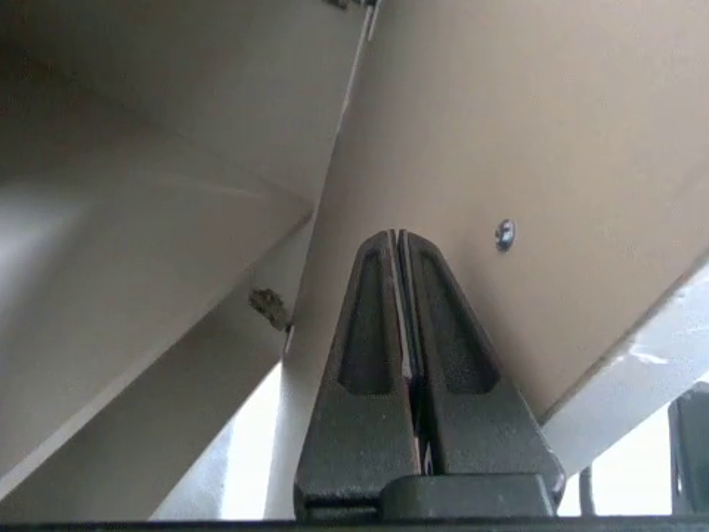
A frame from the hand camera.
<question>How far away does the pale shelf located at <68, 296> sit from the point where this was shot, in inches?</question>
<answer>14.2</answer>
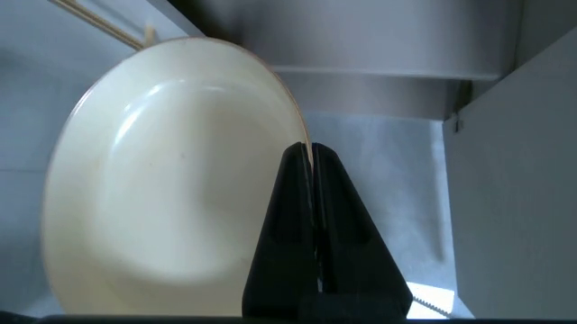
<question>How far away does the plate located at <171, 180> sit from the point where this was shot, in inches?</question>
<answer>6.4</answer>
